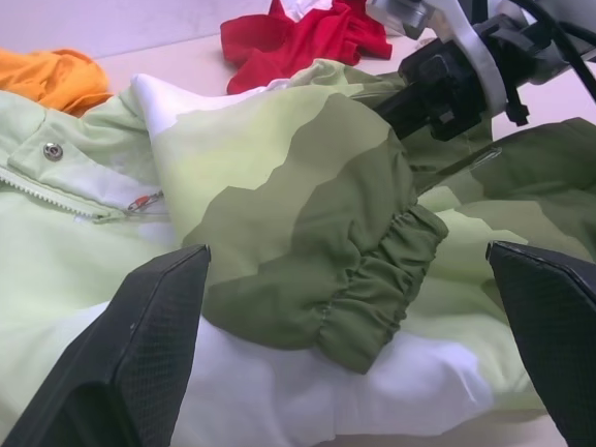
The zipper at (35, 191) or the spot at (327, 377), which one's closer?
The spot at (327, 377).
